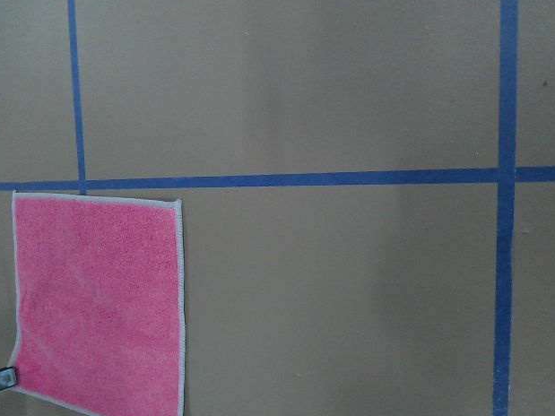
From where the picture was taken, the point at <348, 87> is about 31.5cm away.
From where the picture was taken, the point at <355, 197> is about 31.8cm away.
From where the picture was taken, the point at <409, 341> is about 30.8cm away.
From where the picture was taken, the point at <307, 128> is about 33.0cm away.
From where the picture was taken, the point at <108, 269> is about 42.6cm away.
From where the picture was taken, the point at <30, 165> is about 47.2cm away.
